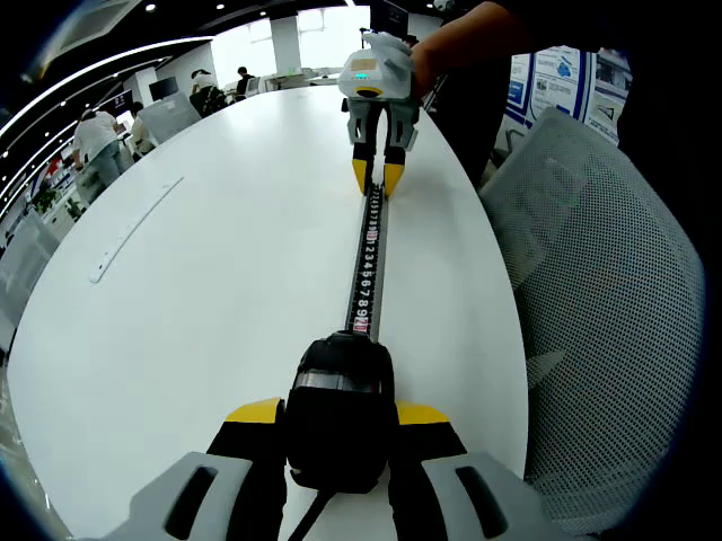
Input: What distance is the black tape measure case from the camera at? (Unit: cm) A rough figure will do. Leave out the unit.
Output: 9
